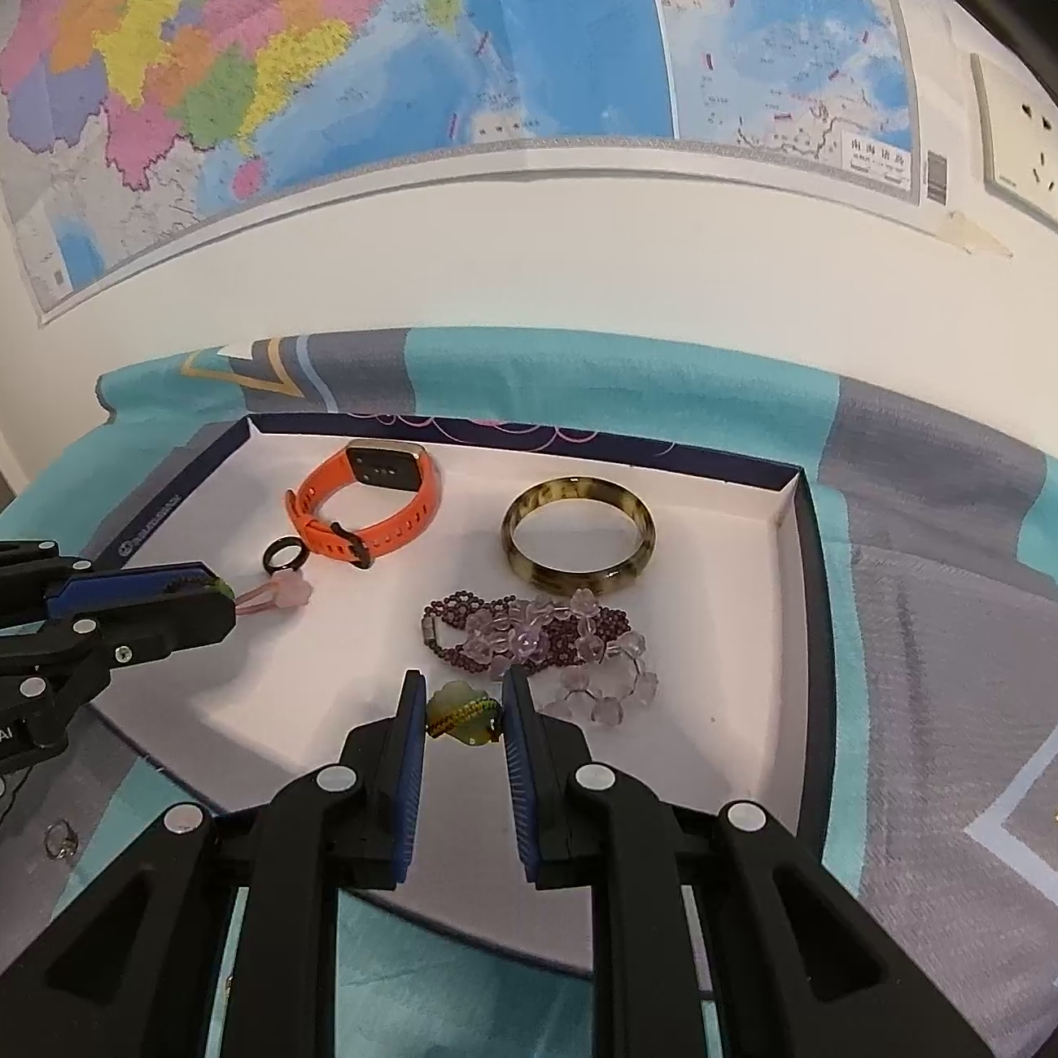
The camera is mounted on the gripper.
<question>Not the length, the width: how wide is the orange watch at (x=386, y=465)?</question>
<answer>Something like 6.6 centimetres.</answer>
